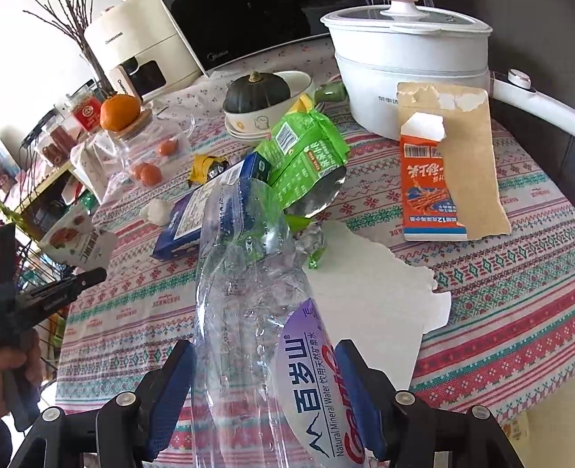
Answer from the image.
Need depth of point (480, 233) from the camera. A rough figure will do. 0.24 metres
Need depth of point (109, 163) from the camera. A rough figure will do. 0.62 metres
Need depth of point (280, 261) from the camera. A rough figure will do. 0.13 metres
Need depth of point (248, 227) from the camera. A rough figure will do. 0.15 metres
